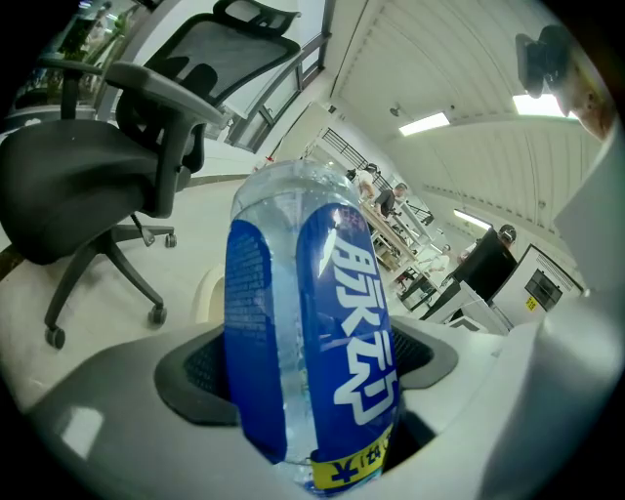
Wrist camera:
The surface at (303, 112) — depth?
Somewhere near 7.0 feet.
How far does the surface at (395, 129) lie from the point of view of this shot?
It's roughly 8.5 feet from the lens.
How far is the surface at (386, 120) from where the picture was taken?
8.3 feet or so.
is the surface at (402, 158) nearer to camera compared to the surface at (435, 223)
Yes.
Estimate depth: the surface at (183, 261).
I'd estimate 1.9 feet.
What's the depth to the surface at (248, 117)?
4.8 feet.
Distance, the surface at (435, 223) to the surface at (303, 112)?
About 18.2 feet apart.
